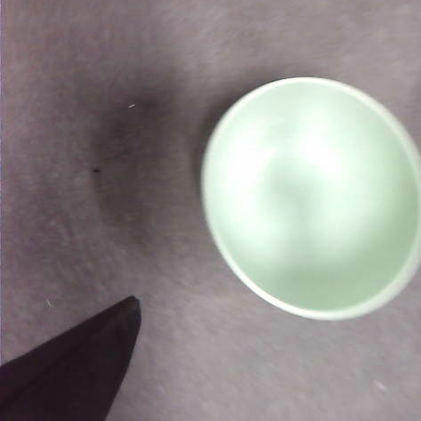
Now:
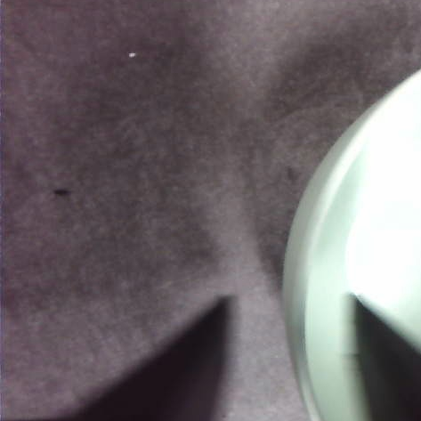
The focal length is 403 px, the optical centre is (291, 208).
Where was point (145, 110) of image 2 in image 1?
[139, 131]
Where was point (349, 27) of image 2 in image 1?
[245, 88]
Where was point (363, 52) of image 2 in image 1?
hidden
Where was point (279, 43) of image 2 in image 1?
[208, 97]
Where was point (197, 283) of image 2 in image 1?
[168, 219]
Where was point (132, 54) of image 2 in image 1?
[132, 105]
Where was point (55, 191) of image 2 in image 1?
[93, 170]
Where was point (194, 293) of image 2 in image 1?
[166, 225]
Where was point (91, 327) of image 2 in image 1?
[110, 241]
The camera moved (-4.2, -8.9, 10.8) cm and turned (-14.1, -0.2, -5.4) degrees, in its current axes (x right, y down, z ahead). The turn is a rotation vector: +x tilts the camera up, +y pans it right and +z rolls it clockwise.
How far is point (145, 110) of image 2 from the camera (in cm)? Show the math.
Same point in image 1: (139, 131)
Lens distortion: small
With the camera's turn undone = (139, 131) rotated by (14.1, 0.2, 5.4) degrees = (141, 5)
Parallax in y = 5 - 110 = -105 px
Pixels from centre = 5 - 208 = -203 px
Depth = (focal length × move down - pixels from centre × move ahead) / parallax = (403 × (-8.9) - (-203) × 10.8) / (-105) = (-3586.7 - (-2192.4)) / (-105) = -1394.3 / (-105) = 13.3 cm
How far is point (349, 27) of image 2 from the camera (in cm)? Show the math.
Same point in image 1: (245, 88)
Lens distortion: small
With the camera's turn undone = (245, 88) rotated by (14.1, 0.2, 5.4) degrees = (259, -35)
Parallax in x = 259 - 349 = -90 px
Pixels from centre = 259 - 291 = -32 px
Depth = (focal length × move right - pixels from centre × move ahead) / parallax = (403 × (-4.2) - (-32) × 10.8) / (-90) = (-1692.6 - (-345.6)) / (-90) = -1347 / (-90) = 15.0 cm
